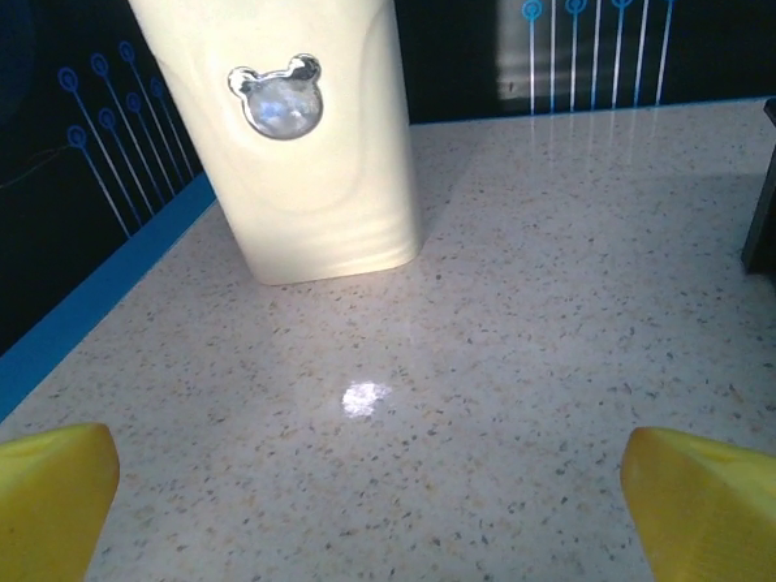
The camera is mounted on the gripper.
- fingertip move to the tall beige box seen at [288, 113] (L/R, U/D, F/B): Left by 4.2 cm, then up by 2.5 cm, then forward by 20.4 cm.
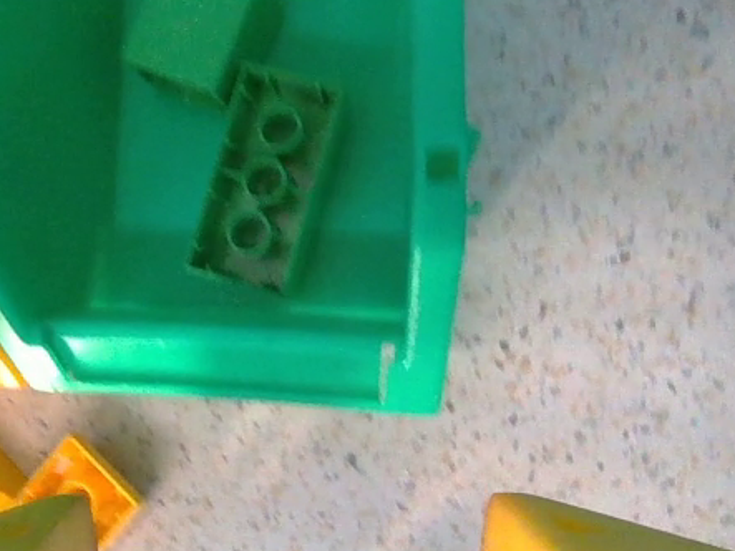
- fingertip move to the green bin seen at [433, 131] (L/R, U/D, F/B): Right by 2.9 cm, then up by 4.3 cm, then forward by 6.0 cm.
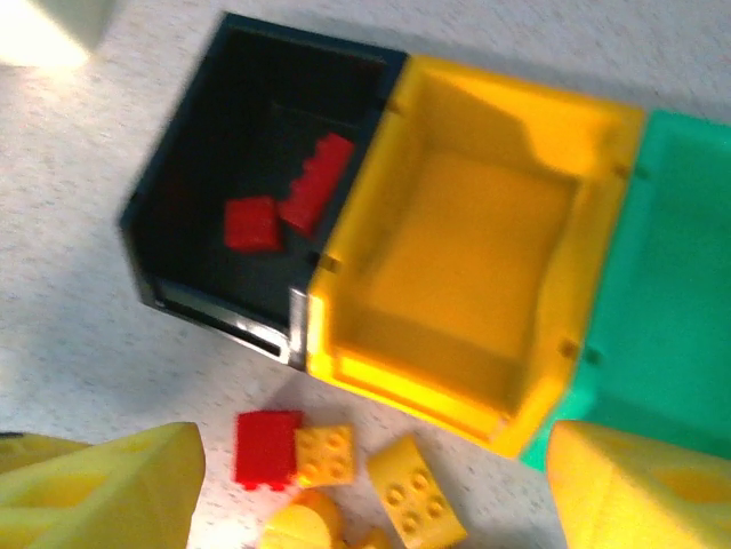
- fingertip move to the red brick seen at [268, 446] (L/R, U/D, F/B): Left by 5.7 cm, then down by 12.3 cm, then forward by 11.4 cm.
